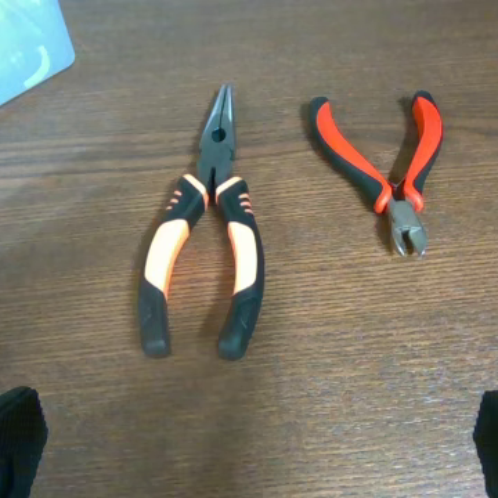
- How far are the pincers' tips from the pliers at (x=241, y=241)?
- 115 mm
